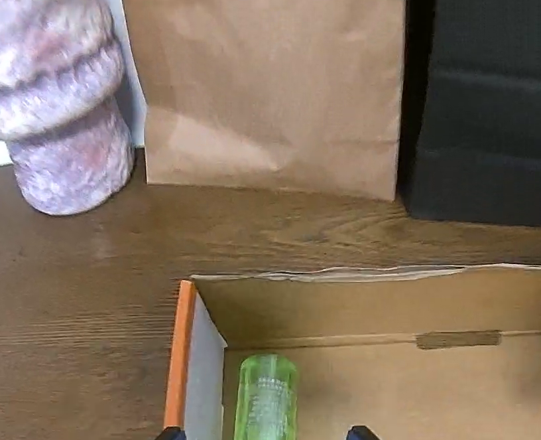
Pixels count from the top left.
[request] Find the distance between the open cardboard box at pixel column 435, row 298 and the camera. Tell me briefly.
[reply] Depth: 0.272 m.
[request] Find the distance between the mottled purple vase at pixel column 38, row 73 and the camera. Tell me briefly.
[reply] Depth: 0.303 m.
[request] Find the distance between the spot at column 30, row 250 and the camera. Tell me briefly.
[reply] Depth: 0.381 m.
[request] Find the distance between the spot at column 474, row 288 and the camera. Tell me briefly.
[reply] Depth: 0.266 m.
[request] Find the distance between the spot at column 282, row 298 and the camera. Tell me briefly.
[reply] Depth: 0.269 m.
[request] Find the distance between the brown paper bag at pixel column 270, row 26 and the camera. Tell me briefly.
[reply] Depth: 0.329 m.
